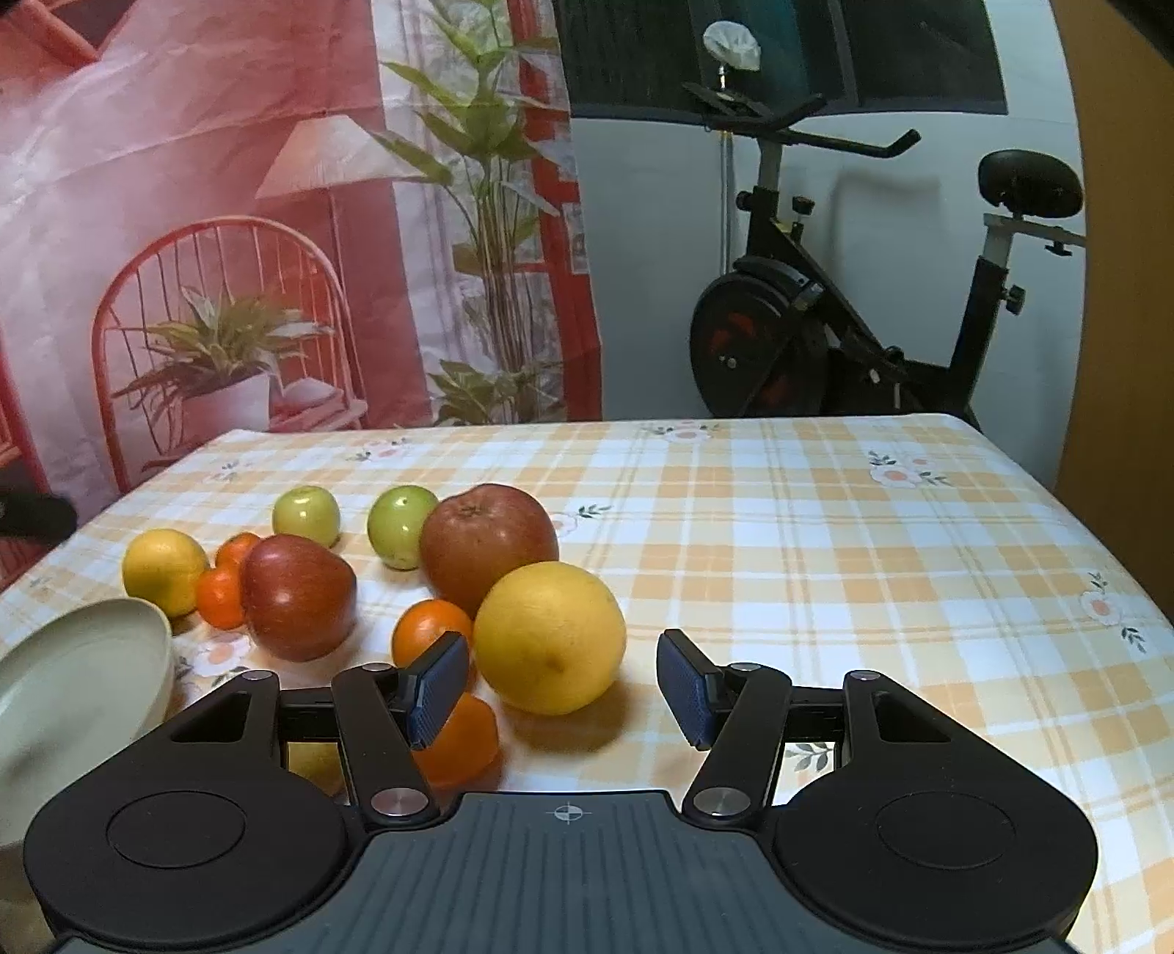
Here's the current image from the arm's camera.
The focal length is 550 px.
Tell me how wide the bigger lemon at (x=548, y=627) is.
Approx. 5.3 centimetres.

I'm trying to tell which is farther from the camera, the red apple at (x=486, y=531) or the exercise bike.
The exercise bike.

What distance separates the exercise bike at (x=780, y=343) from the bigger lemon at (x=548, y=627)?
Approx. 119.3 centimetres.

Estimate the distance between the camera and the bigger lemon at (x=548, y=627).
Approx. 17.6 centimetres.

